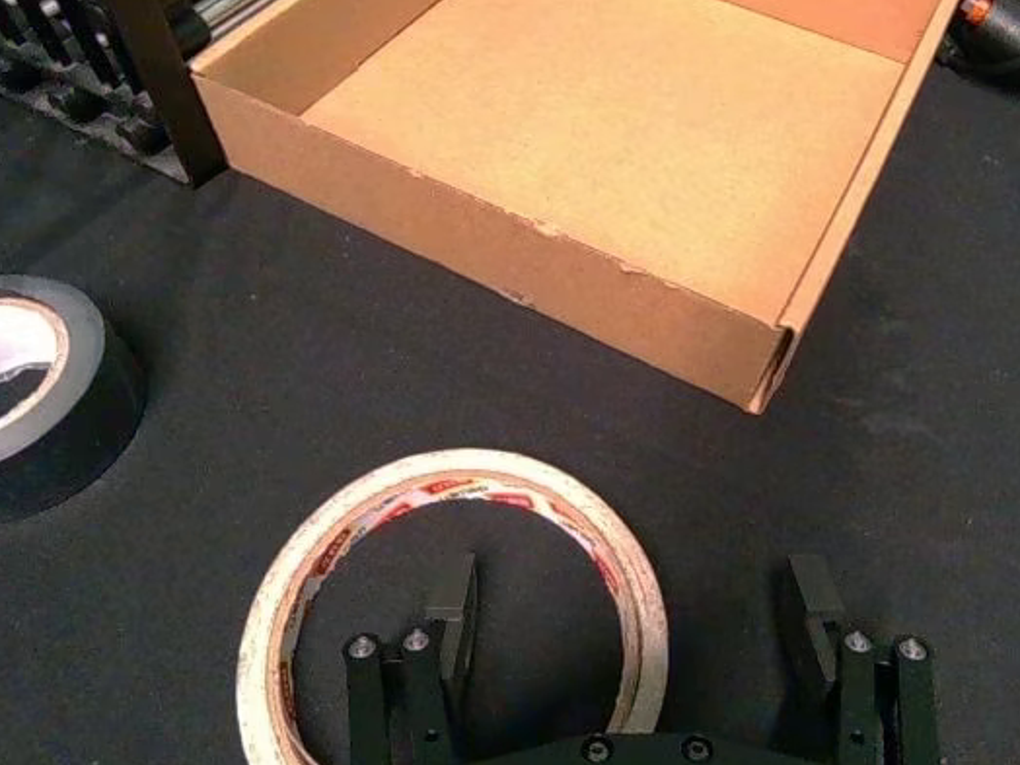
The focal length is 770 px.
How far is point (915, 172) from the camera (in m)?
0.28
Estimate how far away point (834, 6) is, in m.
0.32
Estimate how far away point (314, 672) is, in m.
0.17
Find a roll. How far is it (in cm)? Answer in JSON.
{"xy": [43, 448], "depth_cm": 17.6}
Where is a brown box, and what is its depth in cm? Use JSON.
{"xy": [614, 94], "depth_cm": 29.5}
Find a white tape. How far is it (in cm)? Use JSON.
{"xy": [419, 481], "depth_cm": 19.3}
